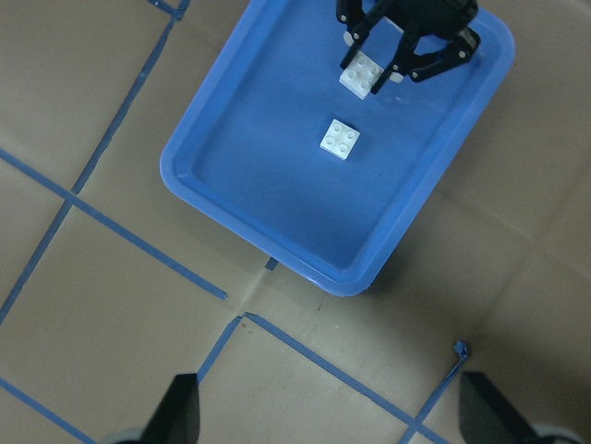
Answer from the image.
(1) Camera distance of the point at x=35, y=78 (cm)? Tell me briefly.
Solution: Along the camera's viewing axis, the point at x=35, y=78 is 49.8cm out.
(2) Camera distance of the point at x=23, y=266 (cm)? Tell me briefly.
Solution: Along the camera's viewing axis, the point at x=23, y=266 is 50.8cm out.
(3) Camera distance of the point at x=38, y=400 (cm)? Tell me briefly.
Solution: Along the camera's viewing axis, the point at x=38, y=400 is 51.2cm out.
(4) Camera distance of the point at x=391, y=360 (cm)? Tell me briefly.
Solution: Along the camera's viewing axis, the point at x=391, y=360 is 48.9cm out.
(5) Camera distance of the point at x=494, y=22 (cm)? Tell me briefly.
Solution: Along the camera's viewing axis, the point at x=494, y=22 is 43.6cm out.
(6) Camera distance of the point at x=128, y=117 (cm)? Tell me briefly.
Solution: Along the camera's viewing axis, the point at x=128, y=117 is 49.6cm out.
